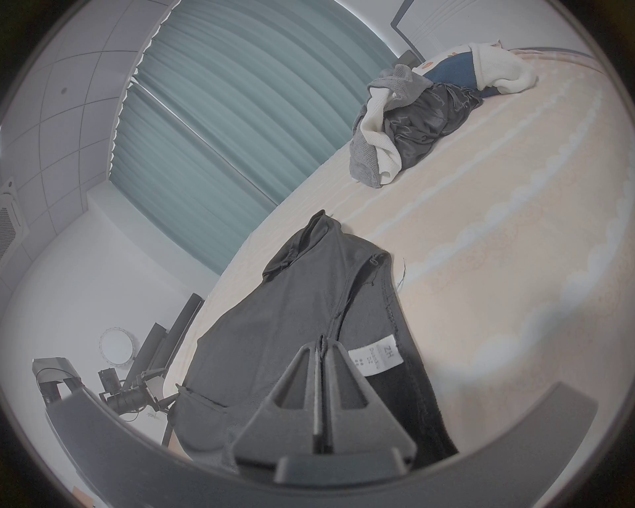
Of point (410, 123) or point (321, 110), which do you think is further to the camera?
point (321, 110)

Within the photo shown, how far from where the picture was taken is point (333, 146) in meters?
1.338

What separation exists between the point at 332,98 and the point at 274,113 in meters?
0.501

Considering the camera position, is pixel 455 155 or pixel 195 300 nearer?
pixel 455 155

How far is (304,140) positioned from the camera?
1.314 meters

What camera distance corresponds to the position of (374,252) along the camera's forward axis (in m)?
0.153

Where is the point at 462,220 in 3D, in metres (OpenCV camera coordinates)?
(0.119, -0.028, 0.113)

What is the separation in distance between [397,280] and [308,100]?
162.4 cm

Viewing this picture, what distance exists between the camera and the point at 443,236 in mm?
120

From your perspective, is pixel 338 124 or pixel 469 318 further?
pixel 338 124

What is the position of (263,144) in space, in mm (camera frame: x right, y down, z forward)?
(-478, -987, 1337)

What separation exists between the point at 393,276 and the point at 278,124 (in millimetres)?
1625

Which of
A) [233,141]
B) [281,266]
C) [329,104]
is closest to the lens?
[281,266]

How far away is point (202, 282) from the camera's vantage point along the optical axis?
221.3 centimetres

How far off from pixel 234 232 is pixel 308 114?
4.903 ft

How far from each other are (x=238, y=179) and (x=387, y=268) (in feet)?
5.899

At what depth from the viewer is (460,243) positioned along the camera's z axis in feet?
0.344

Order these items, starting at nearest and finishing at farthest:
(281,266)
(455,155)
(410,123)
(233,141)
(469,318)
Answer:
(469,318)
(455,155)
(410,123)
(281,266)
(233,141)

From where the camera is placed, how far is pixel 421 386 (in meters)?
0.069

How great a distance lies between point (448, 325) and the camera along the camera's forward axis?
0.267 ft

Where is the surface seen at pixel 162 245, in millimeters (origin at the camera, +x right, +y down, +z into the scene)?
(-2207, -124, 1928)

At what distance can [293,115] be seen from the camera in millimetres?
1188

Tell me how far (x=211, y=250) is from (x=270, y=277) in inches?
89.42
